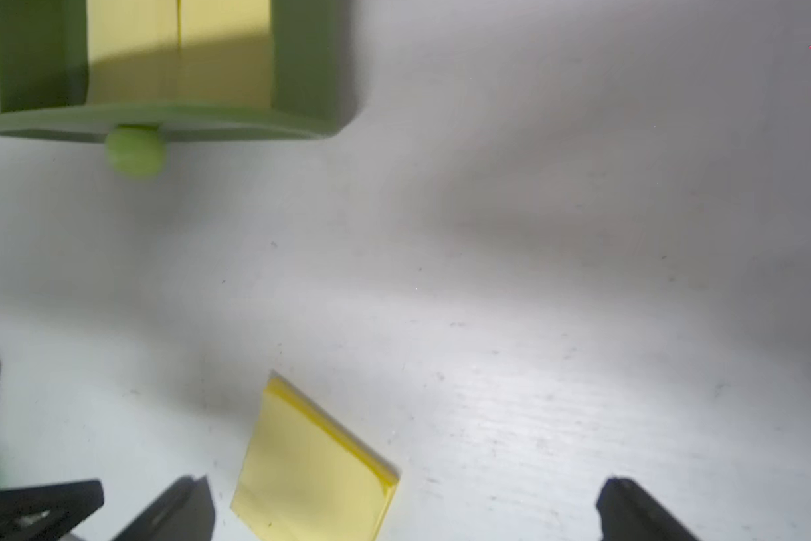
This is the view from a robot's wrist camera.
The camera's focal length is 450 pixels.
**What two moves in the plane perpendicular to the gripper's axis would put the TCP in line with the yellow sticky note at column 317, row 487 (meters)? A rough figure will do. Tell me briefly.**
Shift 0.04 meters left and 0.10 meters down.

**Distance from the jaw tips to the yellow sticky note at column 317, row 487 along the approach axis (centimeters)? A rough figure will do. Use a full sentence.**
The approach depth from the fingertips to the yellow sticky note at column 317, row 487 is about 8 centimeters.

